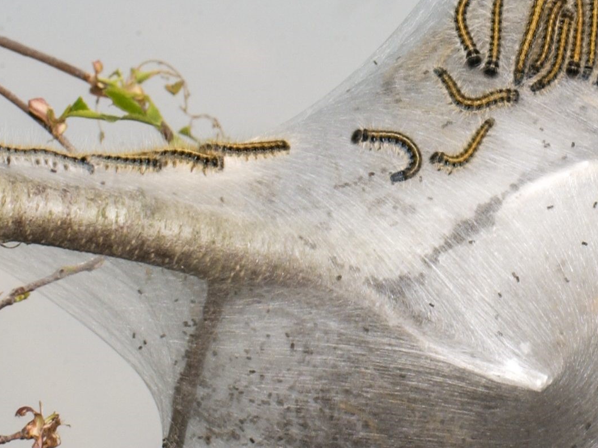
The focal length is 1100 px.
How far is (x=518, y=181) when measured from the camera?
2.26 m

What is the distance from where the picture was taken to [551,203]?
7.35ft

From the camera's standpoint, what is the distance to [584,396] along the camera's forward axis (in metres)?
2.16

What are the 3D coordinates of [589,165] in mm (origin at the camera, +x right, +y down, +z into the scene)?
(611, -121, 2260)

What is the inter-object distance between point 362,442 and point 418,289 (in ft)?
1.25

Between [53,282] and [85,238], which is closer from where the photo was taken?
[85,238]

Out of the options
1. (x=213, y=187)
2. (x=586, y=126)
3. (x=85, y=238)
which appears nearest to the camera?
(x=85, y=238)

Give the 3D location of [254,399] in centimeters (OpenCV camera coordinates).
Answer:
(-9, 36, 235)

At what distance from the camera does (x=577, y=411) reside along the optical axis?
7.12 ft

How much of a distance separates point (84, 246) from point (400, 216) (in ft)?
2.33

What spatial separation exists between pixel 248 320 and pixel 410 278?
1.06 ft

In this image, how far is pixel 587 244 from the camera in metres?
2.21

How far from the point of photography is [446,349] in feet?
6.79

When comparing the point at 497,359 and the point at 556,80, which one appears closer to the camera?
the point at 497,359

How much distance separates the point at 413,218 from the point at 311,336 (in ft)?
1.00

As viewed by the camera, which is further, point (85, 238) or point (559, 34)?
point (559, 34)

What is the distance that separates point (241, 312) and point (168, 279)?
0.53 ft

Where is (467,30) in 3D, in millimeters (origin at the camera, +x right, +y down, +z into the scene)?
(404, -467, 2596)

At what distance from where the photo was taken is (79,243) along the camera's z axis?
169 centimetres

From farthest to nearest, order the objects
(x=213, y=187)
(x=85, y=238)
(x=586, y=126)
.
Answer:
1. (x=586, y=126)
2. (x=213, y=187)
3. (x=85, y=238)

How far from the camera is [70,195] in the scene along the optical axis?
1.67 meters

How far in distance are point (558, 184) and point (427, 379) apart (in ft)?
1.62

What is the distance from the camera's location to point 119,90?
2.11 m
